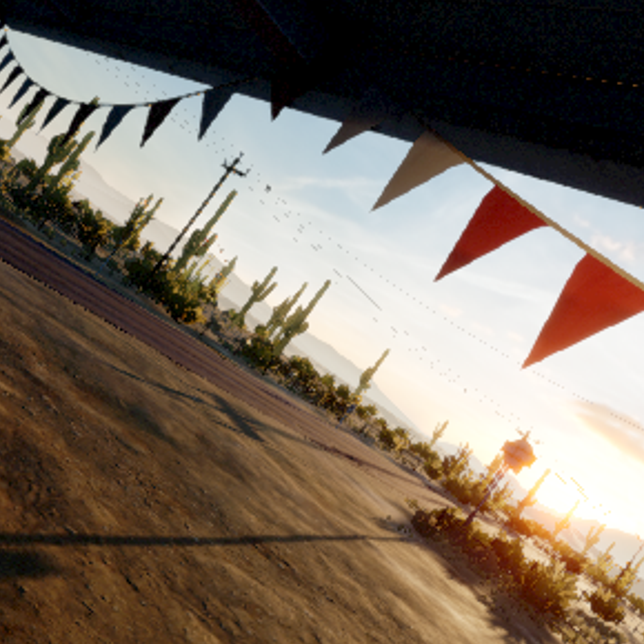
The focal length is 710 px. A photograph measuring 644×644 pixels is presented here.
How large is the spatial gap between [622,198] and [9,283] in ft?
50.0

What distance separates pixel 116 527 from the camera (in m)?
8.11

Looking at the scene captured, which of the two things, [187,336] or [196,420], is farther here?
[187,336]

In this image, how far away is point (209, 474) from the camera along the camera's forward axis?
42.0ft

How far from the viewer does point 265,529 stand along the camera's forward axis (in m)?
11.9

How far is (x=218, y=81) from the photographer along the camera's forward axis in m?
4.33

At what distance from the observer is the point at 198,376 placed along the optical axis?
21940 millimetres

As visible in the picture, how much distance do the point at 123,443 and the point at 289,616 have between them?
3.89m

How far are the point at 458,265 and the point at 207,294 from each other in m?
70.8

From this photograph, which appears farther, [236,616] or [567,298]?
[236,616]

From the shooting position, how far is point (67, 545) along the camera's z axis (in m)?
6.94

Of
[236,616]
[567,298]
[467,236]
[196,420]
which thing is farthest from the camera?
[196,420]

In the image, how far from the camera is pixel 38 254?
22330 mm

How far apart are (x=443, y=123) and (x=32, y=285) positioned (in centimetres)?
1603

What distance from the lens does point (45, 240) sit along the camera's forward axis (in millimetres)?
28077

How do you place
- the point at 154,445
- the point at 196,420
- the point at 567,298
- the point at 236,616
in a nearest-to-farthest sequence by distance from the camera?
the point at 567,298 < the point at 236,616 < the point at 154,445 < the point at 196,420

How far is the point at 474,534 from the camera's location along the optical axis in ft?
90.5

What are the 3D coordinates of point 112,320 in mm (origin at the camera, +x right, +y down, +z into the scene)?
(-5918, 1, 19616)

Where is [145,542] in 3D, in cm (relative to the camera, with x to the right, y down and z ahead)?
(-212, 264, 829)

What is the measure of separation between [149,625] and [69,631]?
113 centimetres

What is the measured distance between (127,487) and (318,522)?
627cm

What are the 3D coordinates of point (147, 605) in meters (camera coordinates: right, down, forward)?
(-1.76, 2.84, 6.94)
